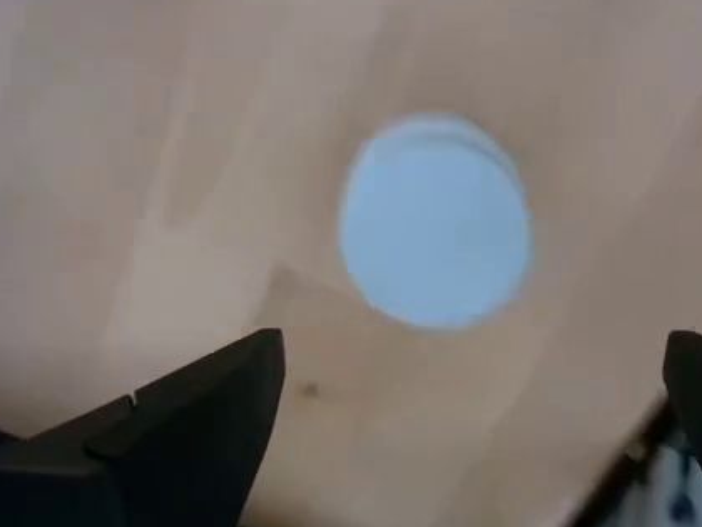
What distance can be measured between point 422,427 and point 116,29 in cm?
15.9

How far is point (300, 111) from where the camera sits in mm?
163

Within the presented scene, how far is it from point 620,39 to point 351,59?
0.255ft

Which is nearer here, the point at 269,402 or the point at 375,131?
the point at 269,402

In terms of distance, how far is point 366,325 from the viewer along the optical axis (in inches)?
7.15

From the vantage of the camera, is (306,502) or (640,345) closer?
(640,345)

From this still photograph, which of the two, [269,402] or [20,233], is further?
[20,233]

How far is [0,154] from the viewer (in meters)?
0.176

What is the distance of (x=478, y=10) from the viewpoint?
149 mm

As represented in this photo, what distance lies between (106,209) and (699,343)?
0.547 ft

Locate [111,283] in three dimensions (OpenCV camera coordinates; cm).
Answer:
(-7.8, 0.7, 18.6)

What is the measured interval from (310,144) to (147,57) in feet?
0.172

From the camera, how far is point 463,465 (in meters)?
0.196

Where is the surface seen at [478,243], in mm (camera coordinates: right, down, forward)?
(23, -4, 97)

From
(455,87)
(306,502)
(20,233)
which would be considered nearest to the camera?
(455,87)

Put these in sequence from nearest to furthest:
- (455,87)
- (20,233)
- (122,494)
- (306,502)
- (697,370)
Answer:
1. (122,494)
2. (697,370)
3. (455,87)
4. (20,233)
5. (306,502)

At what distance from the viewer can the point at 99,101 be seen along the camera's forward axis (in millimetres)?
168

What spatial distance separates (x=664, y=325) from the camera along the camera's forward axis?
0.564 feet

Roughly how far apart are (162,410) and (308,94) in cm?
11.2

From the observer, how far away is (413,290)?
0.332ft

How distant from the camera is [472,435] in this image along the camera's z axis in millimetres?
191

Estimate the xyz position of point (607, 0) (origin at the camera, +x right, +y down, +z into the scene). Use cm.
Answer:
(7.2, -7.4, 14.4)

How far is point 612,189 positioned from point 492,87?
0.162 feet
